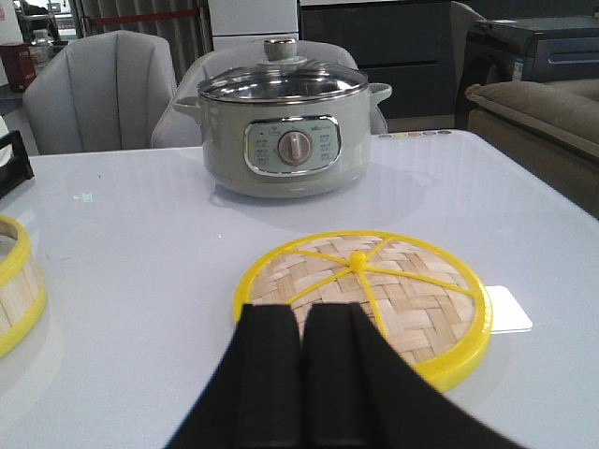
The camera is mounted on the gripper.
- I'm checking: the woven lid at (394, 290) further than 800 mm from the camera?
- No.
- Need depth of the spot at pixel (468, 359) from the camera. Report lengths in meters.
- 0.326 m.
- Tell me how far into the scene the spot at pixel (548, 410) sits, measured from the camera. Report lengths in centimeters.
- 30.5 cm.
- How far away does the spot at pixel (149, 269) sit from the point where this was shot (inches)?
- 19.1 in.
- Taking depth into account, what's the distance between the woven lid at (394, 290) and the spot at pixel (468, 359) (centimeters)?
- 7.5 cm.
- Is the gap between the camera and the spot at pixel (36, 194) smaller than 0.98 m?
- Yes.
